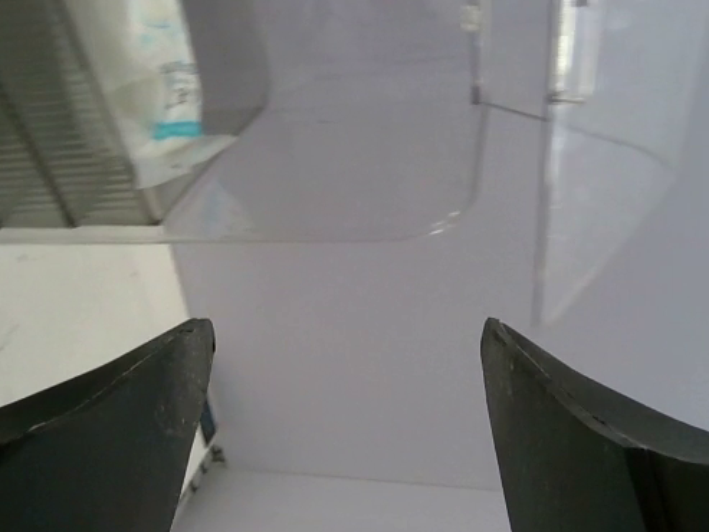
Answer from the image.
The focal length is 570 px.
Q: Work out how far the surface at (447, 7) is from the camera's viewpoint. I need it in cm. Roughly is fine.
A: That's 35 cm.
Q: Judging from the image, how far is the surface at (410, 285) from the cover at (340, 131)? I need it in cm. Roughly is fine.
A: ~23 cm
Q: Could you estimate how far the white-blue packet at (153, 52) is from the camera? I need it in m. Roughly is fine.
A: Approximately 0.29 m.
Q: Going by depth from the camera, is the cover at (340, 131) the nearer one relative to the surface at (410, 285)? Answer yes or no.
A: yes
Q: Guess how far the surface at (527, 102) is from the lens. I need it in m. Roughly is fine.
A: Maybe 0.45 m.
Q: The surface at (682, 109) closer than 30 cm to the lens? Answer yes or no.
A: no
